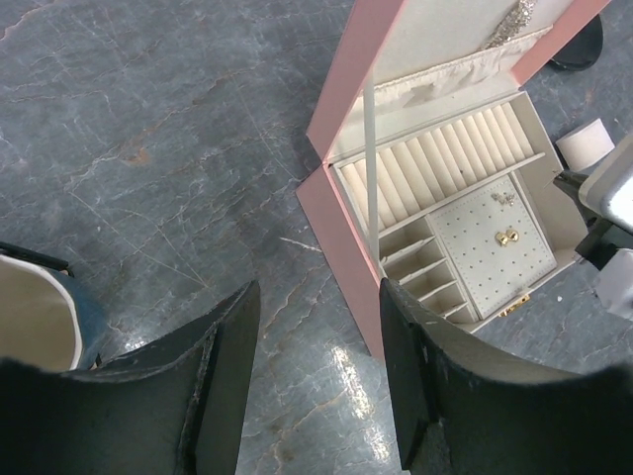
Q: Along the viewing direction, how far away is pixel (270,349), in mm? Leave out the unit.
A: 334
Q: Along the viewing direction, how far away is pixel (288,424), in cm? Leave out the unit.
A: 32.9
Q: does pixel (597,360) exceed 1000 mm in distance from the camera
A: no
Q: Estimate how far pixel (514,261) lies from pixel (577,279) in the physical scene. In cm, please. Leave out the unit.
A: 19.7
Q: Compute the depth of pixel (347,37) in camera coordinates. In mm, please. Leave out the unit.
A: 205
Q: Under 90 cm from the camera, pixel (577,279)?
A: yes
